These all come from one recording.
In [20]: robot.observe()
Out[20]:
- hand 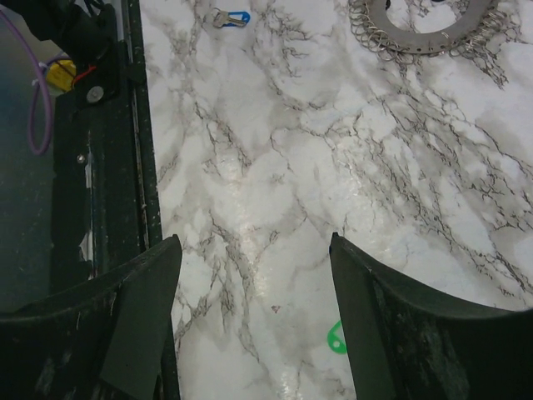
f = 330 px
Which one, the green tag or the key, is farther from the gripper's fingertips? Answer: The key.
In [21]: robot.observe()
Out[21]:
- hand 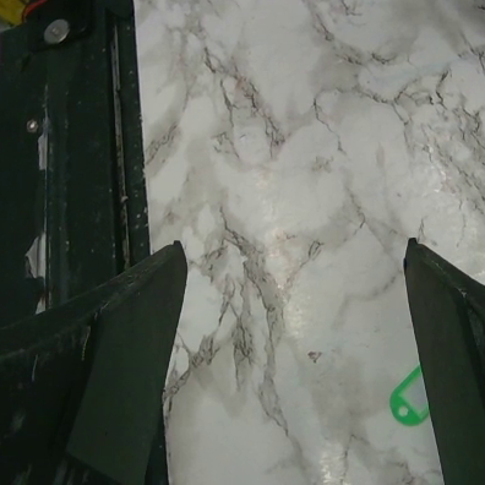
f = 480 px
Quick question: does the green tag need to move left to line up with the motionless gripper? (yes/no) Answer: Yes.
